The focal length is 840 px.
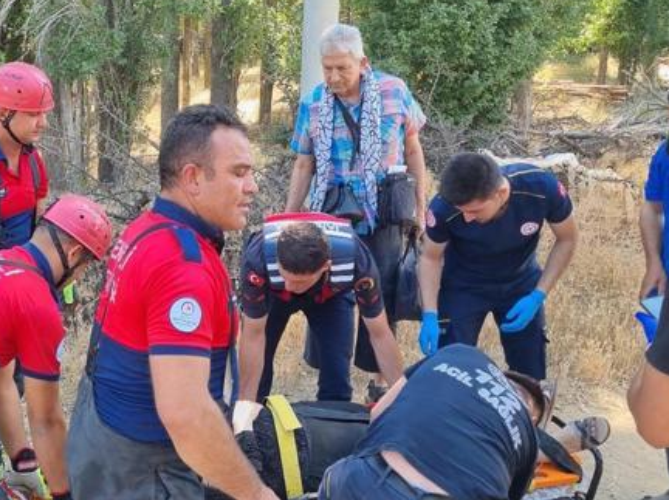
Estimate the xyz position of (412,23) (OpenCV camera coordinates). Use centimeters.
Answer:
(107, -314, 1177)

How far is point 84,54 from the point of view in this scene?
9169mm

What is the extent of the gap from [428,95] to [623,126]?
2.58 metres

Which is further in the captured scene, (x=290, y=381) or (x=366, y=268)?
(x=290, y=381)

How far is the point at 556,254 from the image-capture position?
160 inches

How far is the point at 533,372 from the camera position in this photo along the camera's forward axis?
13.7 feet

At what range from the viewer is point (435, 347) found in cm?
412

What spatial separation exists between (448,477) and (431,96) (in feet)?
32.1

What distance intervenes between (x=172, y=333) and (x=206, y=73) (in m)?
23.0

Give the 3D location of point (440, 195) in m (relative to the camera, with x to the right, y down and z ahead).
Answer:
(0.45, -0.24, 3.71)

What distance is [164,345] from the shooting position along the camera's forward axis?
6.37 ft

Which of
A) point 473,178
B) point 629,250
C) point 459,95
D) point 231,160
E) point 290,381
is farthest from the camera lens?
point 459,95

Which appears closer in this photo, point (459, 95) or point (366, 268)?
point (366, 268)

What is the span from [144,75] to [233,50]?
16.0ft

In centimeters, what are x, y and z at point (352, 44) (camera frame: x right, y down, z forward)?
(8, -100, 409)

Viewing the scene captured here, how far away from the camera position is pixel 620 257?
6973 mm

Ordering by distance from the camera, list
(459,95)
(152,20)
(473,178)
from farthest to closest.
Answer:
(459,95) → (152,20) → (473,178)

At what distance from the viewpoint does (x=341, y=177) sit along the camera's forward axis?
14.1 ft

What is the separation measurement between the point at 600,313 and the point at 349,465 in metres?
3.91

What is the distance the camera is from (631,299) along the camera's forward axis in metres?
6.44

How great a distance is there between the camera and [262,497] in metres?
2.13

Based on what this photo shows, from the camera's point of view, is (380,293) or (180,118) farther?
(380,293)

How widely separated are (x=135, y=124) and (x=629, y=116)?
22.2ft
